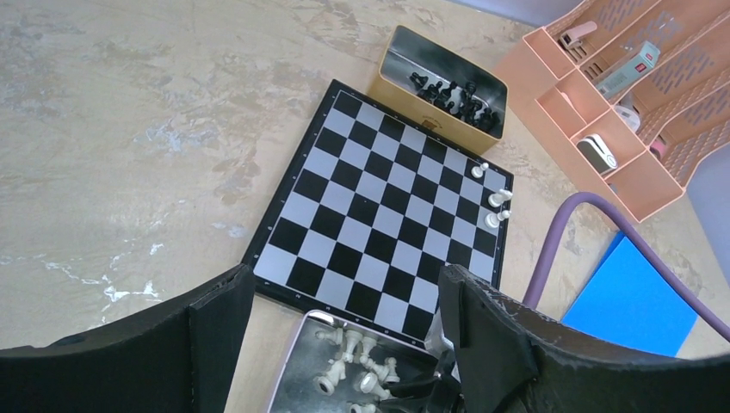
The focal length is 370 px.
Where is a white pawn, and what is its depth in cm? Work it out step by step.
Location: (325, 382)
Endpoints: (319, 391), (343, 361)
Span in the image = sqrt((343 - 319)^2 + (391 - 361)^2) = 38 px
Actual span: about 3.4 cm
Distance from the camera = focal length * actual span / span in the image = 370 * 3.4 / 38 = 33.1 cm
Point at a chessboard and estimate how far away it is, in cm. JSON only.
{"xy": [379, 210], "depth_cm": 42.0}
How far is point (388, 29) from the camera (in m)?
0.567
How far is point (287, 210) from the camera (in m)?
0.381
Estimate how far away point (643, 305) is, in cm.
53.0
